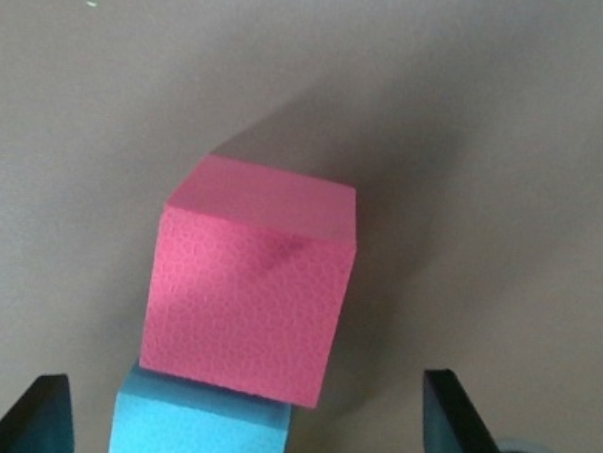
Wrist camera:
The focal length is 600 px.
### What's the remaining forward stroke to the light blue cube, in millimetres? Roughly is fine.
33

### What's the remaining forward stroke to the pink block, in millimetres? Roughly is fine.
21

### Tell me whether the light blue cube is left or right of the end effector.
left

